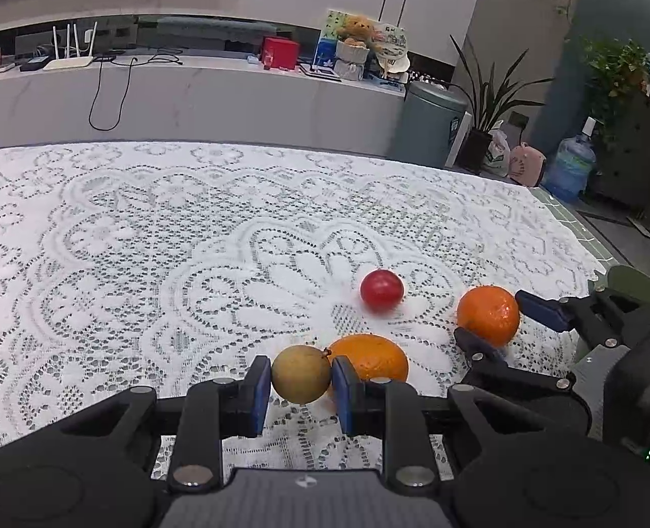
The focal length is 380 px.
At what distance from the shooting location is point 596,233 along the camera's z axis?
6.036ft

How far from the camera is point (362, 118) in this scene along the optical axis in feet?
5.021

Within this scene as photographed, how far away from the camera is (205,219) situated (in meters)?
0.308

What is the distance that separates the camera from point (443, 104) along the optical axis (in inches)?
52.34

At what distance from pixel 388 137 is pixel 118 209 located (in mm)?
1497

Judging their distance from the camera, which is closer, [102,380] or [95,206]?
[102,380]

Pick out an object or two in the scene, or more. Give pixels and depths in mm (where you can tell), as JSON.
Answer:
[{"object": "red fruit", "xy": [382, 289], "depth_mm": 255}, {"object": "green bowl", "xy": [639, 284]}, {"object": "small yellow-green fruit", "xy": [301, 373], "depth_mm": 140}, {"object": "orange", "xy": [377, 363], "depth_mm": 187}]

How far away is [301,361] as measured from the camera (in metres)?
0.143

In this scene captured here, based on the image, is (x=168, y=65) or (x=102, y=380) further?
(x=168, y=65)

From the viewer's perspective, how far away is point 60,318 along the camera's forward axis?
0.192 meters

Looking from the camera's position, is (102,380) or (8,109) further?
(8,109)

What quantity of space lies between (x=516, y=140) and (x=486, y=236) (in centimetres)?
216.4

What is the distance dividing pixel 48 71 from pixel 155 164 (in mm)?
1227

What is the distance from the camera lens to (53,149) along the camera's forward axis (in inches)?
13.84

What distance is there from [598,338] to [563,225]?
1.442 feet

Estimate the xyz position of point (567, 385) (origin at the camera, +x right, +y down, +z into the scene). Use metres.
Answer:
(0.121, 0.059, 0.153)

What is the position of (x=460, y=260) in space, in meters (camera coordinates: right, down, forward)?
(0.132, -0.004, 0.353)

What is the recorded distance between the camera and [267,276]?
0.891 feet
